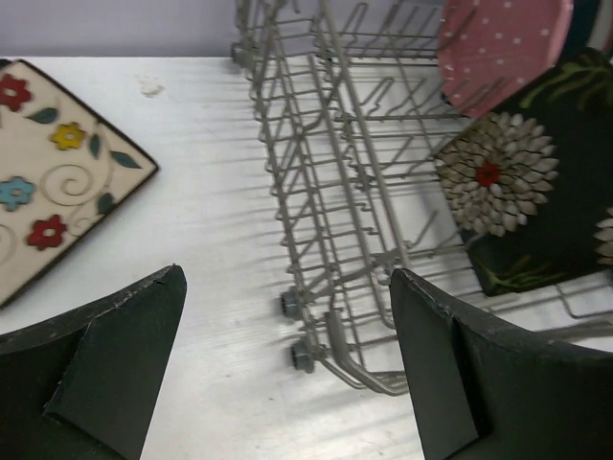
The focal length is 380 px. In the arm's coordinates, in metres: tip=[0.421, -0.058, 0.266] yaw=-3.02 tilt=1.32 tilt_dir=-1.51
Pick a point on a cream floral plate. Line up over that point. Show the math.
Cream floral plate: at (71, 167)
Going straight down, the gripper lands at: (234, 353)
Offset right in the image ≈ -0.187 m
Offset up in the image ≈ 0.181 m
Image right, in the arm's axes = (cos(yaw), sin(yaw)) = (cos(-3.02), sin(-3.02)) = (-0.993, -0.121)
Image up, in the arm's axes = (-sin(yaw), cos(yaw)) = (0.121, -0.993)
Move = offset right × image right + offset up × image up = -0.187 × (-0.993, -0.121) + 0.181 × (0.121, -0.993) = (0.208, -0.157) m
New position = tip + move = (0.421, -0.058) + (0.208, -0.157) = (0.629, -0.215) m
Length of the move = √(0.208² + (-0.157)²) = 0.261 m
Already lined up (within 0.02 m)? 0.261 ≥ 0.02, so no
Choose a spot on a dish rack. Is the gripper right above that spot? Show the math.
Dish rack: at (365, 91)
Going straight down, the gripper lands at: (234, 353)
Offset right in the image ≈ 0.152 m
Offset up in the image ≈ 0.356 m
Image right, in the arm's axes = (cos(yaw), sin(yaw)) = (cos(-3.02), sin(-3.02)) = (-0.993, -0.121)
Image up, in the arm's axes = (-sin(yaw), cos(yaw)) = (0.121, -0.993)
Move = offset right × image right + offset up × image up = 0.152 × (-0.993, -0.121) + 0.356 × (0.121, -0.993) = (-0.108, -0.372) m
New position = tip + move = (0.421, -0.058) + (-0.108, -0.372) = (0.313, -0.430) m
Length of the move = √((-0.108)² + (-0.372)²) = 0.387 m
Lined up (within 0.02 m)? 0.387 ≥ 0.02, so no
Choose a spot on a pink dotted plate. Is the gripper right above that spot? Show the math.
Pink dotted plate: at (496, 43)
Going straight down, the gripper lands at: (234, 353)
Offset right in the image ≈ 0.268 m
Offset up in the image ≈ 0.342 m
Image right, in the arm's axes = (cos(yaw), sin(yaw)) = (cos(-3.02), sin(-3.02)) = (-0.993, -0.121)
Image up, in the arm's axes = (-sin(yaw), cos(yaw)) = (0.121, -0.993)
Move = offset right × image right + offset up × image up = 0.268 × (-0.993, -0.121) + 0.342 × (0.121, -0.993) = (-0.225, -0.372) m
New position = tip + move = (0.421, -0.058) + (-0.225, -0.372) = (0.196, -0.430) m
Length of the move = √((-0.225)² + (-0.372)²) = 0.435 m
Lined up (within 0.02 m)? 0.435 ≥ 0.02, so no
